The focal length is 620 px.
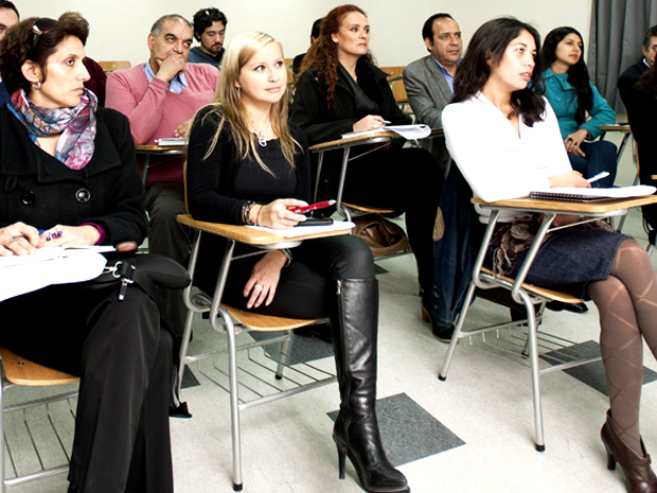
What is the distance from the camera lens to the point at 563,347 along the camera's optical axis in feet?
7.35

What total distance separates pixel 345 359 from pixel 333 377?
5.5 inches

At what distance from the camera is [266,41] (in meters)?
1.76

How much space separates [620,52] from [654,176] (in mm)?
3247

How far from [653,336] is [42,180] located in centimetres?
152

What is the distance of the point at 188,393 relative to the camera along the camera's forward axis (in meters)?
1.88

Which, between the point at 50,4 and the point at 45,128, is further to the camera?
the point at 50,4

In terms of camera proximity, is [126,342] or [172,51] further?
[172,51]

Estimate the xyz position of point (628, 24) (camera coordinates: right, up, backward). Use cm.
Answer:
(233, 172, -485)

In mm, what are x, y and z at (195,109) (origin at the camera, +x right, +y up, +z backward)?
(-568, 584, -2636)

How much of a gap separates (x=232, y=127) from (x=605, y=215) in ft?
3.26

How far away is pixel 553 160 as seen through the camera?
6.74ft

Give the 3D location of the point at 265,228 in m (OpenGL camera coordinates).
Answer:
(-0.15, 0.04, -1.44)

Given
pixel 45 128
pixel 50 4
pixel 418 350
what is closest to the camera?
pixel 45 128

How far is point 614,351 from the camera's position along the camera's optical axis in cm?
157

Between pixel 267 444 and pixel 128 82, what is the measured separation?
63.6 inches

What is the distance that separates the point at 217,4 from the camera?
18.1 ft

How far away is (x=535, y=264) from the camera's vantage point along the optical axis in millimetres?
1742

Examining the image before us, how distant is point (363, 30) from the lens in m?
2.84

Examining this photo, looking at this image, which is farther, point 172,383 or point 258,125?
point 258,125

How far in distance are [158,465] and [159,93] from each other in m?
1.67

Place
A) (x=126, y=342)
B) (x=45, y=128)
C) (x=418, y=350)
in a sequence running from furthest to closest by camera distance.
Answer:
(x=418, y=350)
(x=45, y=128)
(x=126, y=342)

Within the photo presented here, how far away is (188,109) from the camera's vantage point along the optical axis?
8.61 ft
